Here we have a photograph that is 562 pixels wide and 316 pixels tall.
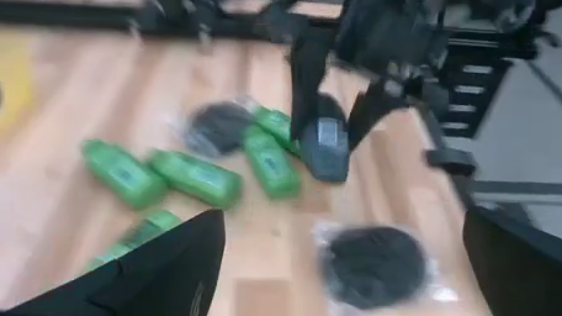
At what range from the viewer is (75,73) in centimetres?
57.0

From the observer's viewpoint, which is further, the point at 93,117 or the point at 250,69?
the point at 250,69

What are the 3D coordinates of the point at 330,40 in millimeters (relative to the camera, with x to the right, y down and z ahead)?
(41, -96, 322)

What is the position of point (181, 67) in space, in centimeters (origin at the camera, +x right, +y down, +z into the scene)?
(-14.5, -13.4, 60.2)

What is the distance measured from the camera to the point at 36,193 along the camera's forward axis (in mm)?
403

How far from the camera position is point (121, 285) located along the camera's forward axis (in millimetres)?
66

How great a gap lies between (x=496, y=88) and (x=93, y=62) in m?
0.691

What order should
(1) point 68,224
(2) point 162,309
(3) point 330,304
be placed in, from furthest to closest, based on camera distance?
(1) point 68,224 → (3) point 330,304 → (2) point 162,309

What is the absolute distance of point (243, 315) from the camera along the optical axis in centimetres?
31.9

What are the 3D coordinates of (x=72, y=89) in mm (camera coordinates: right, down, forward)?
(-272, -90, 541)

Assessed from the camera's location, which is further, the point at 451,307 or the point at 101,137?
the point at 101,137

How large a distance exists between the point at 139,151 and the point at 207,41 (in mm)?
271

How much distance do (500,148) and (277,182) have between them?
1.915 meters

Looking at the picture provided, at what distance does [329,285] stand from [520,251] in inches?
10.81

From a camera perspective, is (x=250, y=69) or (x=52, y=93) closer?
(x=52, y=93)

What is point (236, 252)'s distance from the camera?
0.362 metres

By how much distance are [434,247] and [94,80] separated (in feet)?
1.576

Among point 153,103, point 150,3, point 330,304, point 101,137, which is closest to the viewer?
point 330,304

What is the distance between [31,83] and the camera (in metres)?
0.514

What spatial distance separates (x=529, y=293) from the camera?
3.03 inches

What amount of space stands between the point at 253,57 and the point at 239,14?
118 millimetres

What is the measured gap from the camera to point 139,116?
1.660ft

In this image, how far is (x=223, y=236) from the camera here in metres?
0.109
